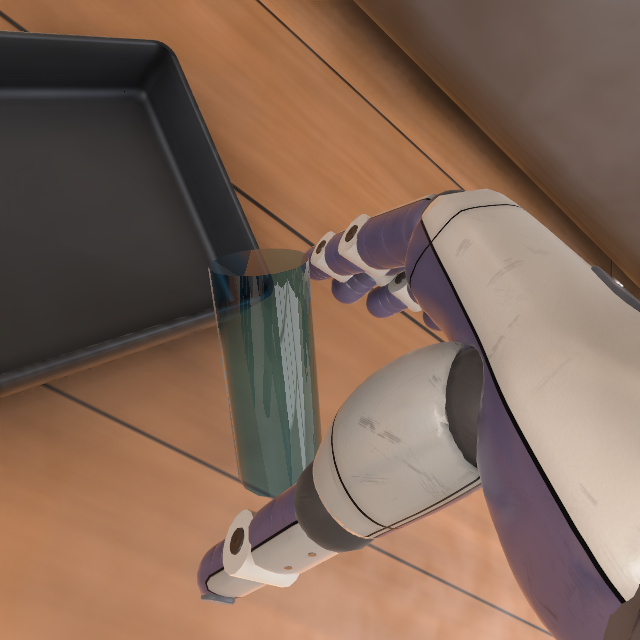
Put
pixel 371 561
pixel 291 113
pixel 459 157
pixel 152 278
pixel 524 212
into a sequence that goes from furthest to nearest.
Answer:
pixel 459 157 > pixel 291 113 > pixel 371 561 > pixel 152 278 > pixel 524 212

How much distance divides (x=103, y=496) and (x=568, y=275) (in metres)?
0.176

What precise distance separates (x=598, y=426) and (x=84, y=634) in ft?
0.610

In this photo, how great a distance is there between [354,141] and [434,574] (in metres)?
0.254

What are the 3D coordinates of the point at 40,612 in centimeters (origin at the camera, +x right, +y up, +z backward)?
(-9.1, -9.6, -18.0)

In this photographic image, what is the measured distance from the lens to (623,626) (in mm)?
65

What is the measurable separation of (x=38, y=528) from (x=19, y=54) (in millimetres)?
171

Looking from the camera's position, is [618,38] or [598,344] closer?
[598,344]

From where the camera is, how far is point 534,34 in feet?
1.119

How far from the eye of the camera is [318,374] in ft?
0.905

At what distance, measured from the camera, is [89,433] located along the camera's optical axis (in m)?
0.205

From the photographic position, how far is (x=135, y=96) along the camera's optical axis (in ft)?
0.840

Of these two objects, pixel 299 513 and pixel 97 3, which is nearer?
pixel 299 513

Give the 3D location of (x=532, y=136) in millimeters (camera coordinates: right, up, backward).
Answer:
(154, 133, -400)

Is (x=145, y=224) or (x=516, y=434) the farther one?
(x=145, y=224)

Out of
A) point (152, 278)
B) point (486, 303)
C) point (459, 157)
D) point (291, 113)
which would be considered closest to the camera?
point (486, 303)

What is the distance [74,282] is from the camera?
21.5cm

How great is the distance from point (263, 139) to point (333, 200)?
52mm

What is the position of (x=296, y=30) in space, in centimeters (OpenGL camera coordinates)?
(-1.5, 18.1, -34.5)

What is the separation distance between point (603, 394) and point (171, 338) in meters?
0.179

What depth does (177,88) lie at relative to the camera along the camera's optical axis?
23.9cm

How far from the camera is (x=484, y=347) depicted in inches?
3.78

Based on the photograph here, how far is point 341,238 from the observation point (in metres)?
0.189
